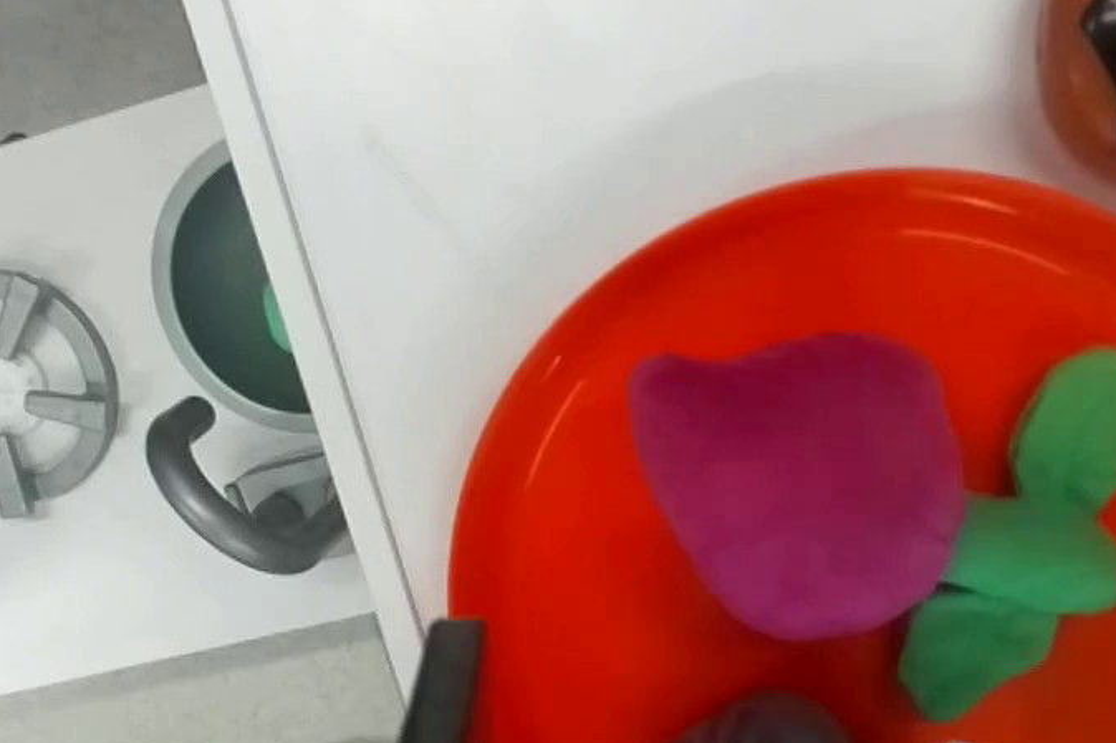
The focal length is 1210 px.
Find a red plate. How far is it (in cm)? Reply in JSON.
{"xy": [971, 265], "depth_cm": 25.1}
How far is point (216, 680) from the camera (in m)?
1.208
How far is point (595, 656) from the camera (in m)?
0.280
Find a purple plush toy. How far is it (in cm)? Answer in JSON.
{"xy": [793, 439], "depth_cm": 22.7}
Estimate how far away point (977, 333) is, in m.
0.256
